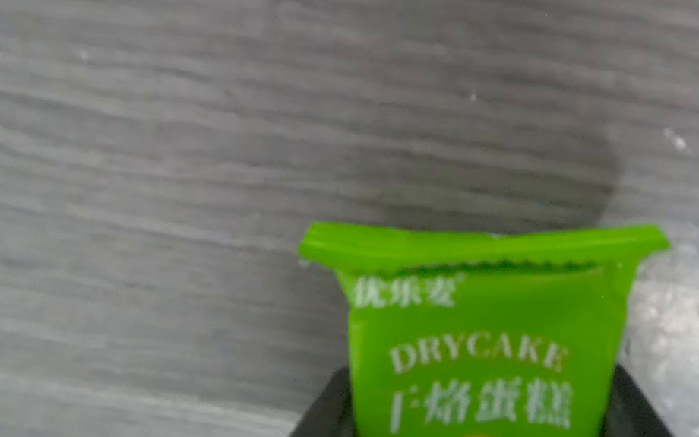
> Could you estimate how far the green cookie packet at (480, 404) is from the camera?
The green cookie packet at (480, 404) sits about 7.1 cm away.
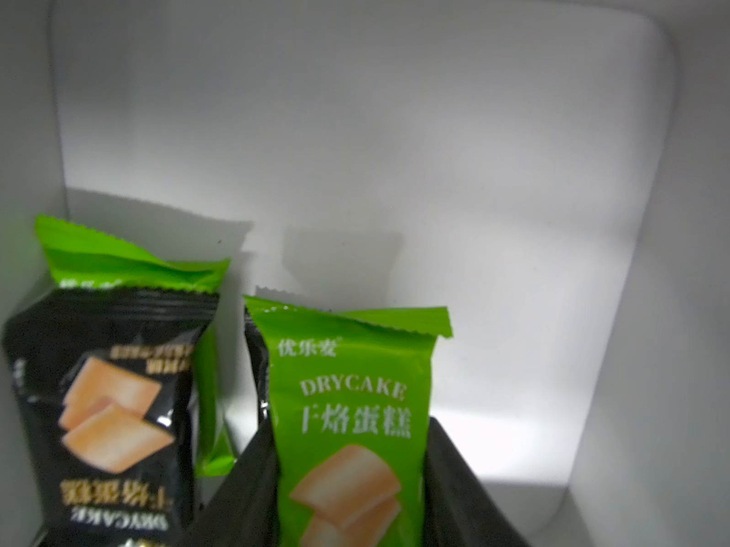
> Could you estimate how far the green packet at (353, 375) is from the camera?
The green packet at (353, 375) sits about 6.7 cm away.
